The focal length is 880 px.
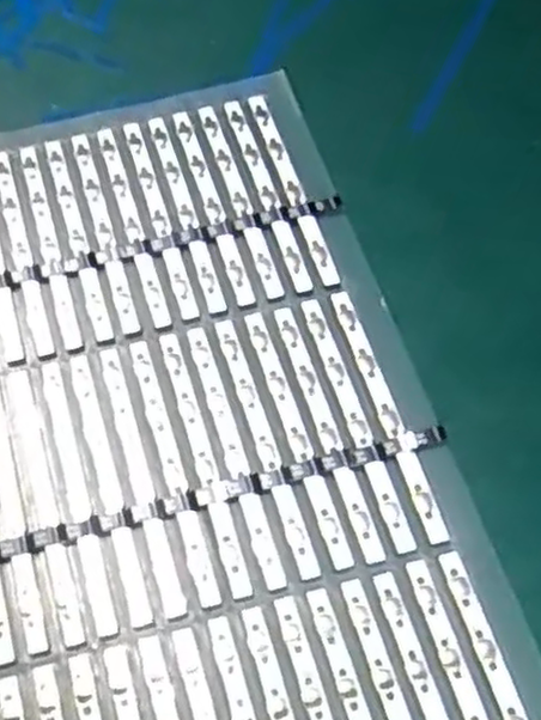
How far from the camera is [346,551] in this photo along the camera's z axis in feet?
0.56

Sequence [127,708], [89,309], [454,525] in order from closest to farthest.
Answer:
[127,708] → [454,525] → [89,309]

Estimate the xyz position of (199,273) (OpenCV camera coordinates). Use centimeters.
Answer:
(-1.6, -2.0, 20.2)

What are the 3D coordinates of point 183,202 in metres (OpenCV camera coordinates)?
(-0.021, -0.037, 0.211)

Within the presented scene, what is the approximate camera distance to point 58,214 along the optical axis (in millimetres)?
208

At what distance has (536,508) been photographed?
6.93 inches

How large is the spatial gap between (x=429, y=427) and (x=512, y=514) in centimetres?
2.4

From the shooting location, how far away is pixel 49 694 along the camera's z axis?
15.2 centimetres

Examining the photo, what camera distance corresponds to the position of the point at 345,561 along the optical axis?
0.554 feet

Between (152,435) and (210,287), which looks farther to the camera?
(210,287)

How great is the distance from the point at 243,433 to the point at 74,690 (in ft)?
0.20

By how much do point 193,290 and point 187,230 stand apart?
1.7cm

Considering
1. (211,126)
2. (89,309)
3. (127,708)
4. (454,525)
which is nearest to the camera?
(127,708)

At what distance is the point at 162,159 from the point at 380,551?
10.9 cm

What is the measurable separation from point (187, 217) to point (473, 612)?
108 millimetres

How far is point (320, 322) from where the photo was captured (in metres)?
0.20

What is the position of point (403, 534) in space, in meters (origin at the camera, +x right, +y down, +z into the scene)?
(0.026, 0.034, 0.172)

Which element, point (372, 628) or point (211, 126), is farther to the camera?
point (211, 126)

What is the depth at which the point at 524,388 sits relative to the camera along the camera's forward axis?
189 mm

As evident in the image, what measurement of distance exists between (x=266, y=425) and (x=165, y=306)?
3.7 cm

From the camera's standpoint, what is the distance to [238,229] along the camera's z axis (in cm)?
20.9

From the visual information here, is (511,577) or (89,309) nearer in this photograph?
(511,577)

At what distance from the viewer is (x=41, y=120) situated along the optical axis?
0.22 metres
